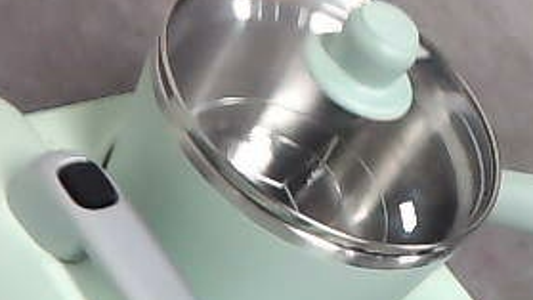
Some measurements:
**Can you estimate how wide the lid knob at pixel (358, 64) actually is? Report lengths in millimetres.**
41 millimetres

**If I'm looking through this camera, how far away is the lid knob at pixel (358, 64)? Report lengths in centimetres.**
33.4 centimetres

